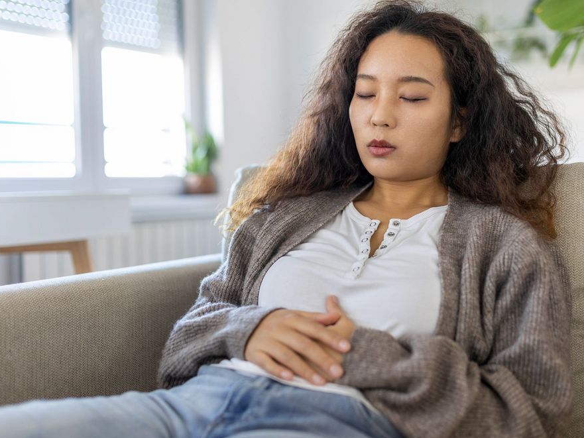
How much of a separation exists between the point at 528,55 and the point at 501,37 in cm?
15

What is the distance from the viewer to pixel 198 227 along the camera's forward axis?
10.9 ft

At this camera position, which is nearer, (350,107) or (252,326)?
(252,326)

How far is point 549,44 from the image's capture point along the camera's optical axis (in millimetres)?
2904

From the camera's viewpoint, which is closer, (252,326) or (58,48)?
(252,326)

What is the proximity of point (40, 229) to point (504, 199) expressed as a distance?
4.74 feet

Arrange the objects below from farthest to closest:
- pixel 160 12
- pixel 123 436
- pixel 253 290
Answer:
pixel 160 12, pixel 253 290, pixel 123 436

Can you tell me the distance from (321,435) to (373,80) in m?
0.60

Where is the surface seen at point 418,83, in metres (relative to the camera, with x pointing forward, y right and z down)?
(1.17, 0.21, -0.23)

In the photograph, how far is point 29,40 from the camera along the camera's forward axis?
2804 millimetres

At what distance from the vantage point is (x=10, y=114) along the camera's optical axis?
2755 mm

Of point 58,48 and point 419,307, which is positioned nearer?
point 419,307

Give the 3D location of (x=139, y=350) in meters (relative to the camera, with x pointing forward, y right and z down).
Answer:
(1.27, -0.27, 0.24)

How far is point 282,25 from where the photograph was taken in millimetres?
3712

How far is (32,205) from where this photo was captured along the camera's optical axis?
2054mm

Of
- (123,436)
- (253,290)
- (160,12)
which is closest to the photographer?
(123,436)

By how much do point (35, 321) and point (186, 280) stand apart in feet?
1.05

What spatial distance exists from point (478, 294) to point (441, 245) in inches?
4.0

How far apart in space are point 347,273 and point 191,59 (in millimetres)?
2597

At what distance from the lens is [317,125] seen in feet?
4.58

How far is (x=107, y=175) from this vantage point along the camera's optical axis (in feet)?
10.2

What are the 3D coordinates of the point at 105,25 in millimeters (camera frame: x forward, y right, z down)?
(3071, -804, -834)

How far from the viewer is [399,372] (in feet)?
2.91
